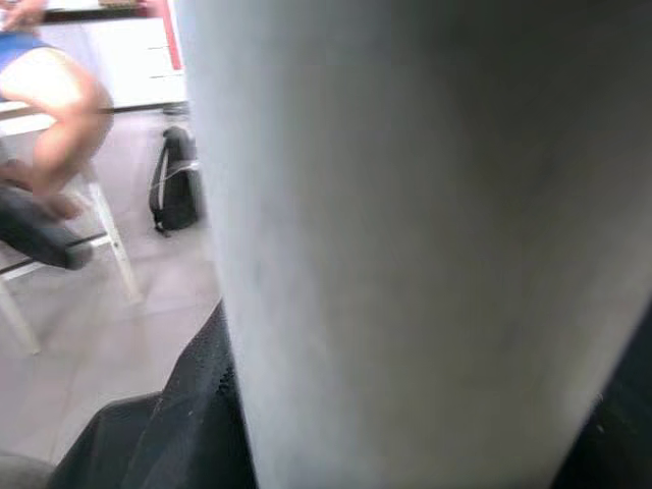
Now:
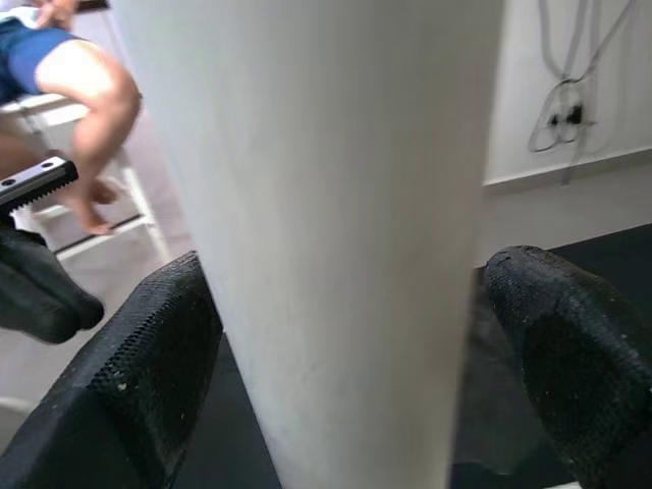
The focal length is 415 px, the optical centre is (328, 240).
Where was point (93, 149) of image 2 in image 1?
[56, 161]
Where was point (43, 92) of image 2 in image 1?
[6, 99]
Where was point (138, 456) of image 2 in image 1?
on the gripper
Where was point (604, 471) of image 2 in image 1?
out of view
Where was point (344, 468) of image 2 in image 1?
out of view
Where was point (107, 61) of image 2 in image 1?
[79, 72]
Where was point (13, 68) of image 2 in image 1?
out of view
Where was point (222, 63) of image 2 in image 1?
out of view
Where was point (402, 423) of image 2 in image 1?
out of view
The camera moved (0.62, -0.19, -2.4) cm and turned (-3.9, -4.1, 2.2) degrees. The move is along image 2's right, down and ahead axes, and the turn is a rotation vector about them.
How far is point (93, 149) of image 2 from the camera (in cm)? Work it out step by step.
In image 1: (56, 161)
Lens distortion: small
Without the rotation = (56, 161) rotated by (3.9, 4.1, -2.2) degrees = (90, 145)
Parallax in y = 145 - 149 = -4 px, too small to triangulate
Depth: about 96.1 cm
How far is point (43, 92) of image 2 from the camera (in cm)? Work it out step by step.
In image 1: (6, 99)
Lens distortion: small
Without the rotation = (6, 99) rotated by (3.9, 4.1, -2.2) degrees = (39, 87)
Parallax in y = 87 - 92 = -5 px, too small to triangulate
Depth: about 90.9 cm
